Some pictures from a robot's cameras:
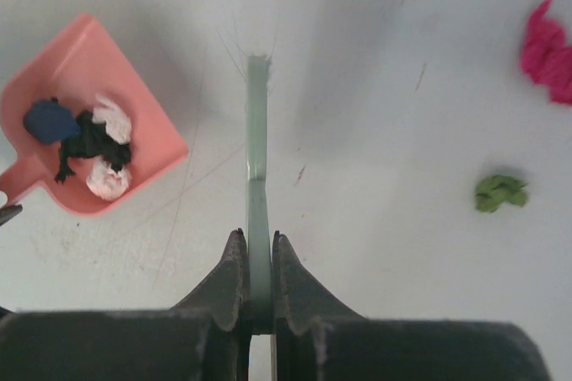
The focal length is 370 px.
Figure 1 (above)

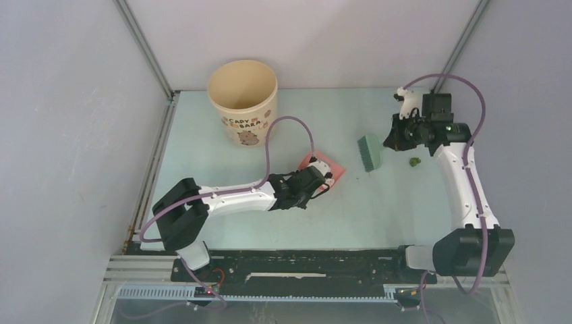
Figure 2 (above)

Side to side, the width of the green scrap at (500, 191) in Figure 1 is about 27 millimeters.
